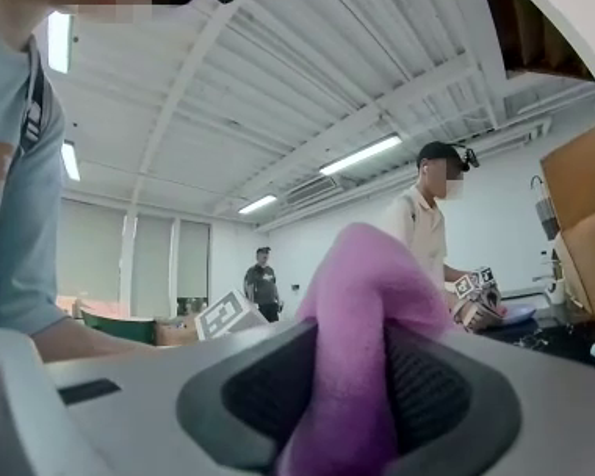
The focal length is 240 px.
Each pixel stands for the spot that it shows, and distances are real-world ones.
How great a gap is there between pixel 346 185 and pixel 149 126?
3050 mm

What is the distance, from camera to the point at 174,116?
2.43m

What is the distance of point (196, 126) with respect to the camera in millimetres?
2630

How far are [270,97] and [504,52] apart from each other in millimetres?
2355

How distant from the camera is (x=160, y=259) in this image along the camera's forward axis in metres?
4.61

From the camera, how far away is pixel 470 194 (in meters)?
2.63

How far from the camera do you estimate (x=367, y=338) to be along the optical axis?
0.09 meters

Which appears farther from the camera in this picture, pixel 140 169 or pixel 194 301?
pixel 194 301

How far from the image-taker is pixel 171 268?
465.0cm

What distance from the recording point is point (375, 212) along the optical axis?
3.73 metres

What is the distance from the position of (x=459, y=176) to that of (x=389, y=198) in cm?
292.0

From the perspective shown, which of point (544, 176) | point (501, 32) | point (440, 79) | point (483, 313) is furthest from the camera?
point (440, 79)

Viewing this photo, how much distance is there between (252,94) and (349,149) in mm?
1513

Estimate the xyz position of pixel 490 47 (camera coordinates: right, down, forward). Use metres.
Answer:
(1.459, -1.469, 1.074)

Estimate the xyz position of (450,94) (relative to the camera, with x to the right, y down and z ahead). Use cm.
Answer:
(163.3, -155.6, 192.6)

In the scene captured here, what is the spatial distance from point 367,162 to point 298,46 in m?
2.23

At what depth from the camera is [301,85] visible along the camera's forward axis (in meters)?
2.05

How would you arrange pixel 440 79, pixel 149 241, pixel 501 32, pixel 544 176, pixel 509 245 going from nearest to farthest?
pixel 544 176, pixel 501 32, pixel 440 79, pixel 509 245, pixel 149 241

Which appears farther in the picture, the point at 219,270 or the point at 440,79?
the point at 219,270

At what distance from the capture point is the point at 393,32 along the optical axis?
135.2cm

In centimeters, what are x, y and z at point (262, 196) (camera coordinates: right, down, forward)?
(-64.8, -73.5, 427.3)

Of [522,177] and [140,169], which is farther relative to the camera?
[140,169]

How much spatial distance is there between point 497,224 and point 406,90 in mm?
2077
